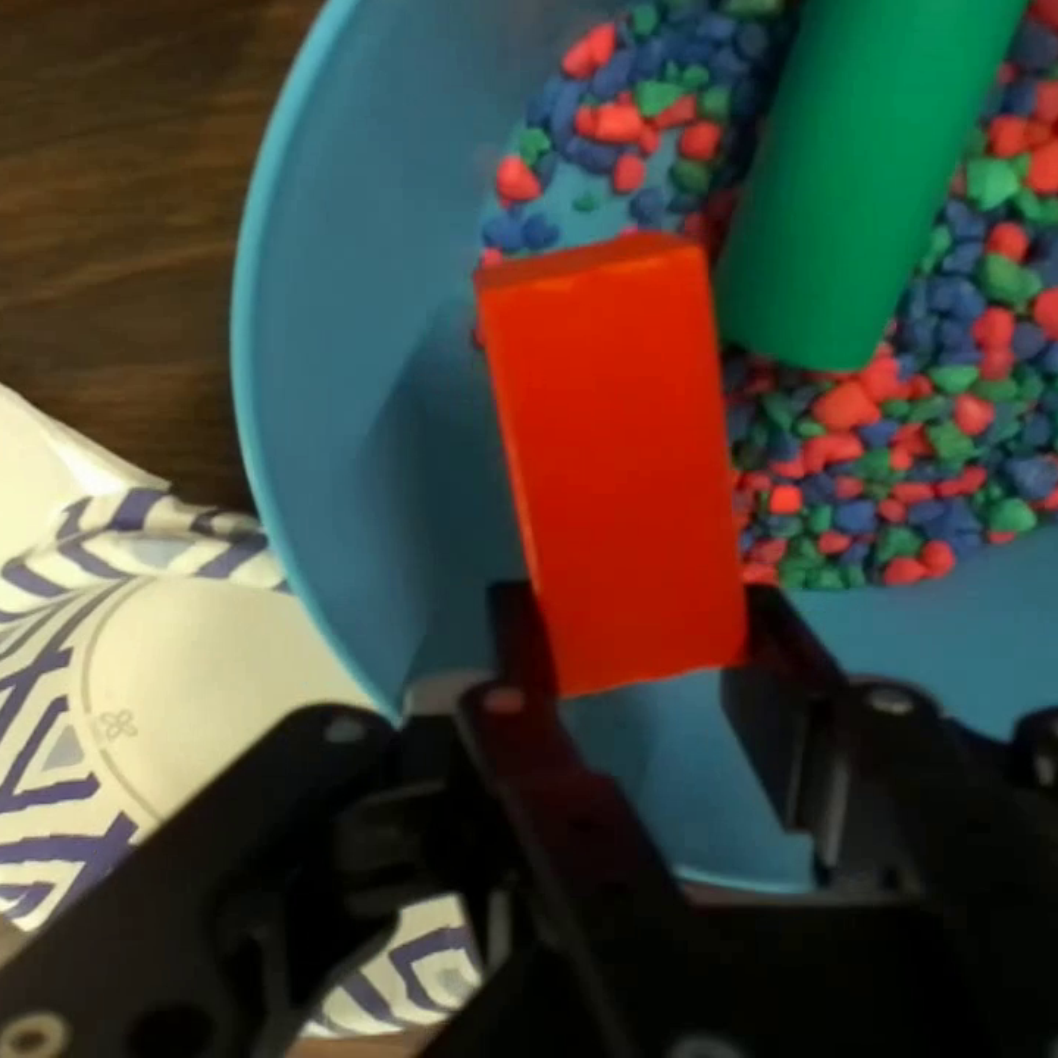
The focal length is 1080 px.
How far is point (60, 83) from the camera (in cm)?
20.5
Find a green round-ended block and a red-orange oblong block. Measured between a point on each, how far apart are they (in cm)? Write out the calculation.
Green round-ended block: pixel (851, 191), depth ≈ 16.1 cm
Red-orange oblong block: pixel (617, 456), depth ≈ 14.5 cm
Difference in the image plane ≈ 5.5 cm
Depth difference = 16.1 − 14.5 = 1.6 cm
Total distance = √(difference in the image plane² + depth difference²) = √(5.5² + 1.6²) = 5.7 cm
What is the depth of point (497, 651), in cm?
14.3
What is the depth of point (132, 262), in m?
0.22
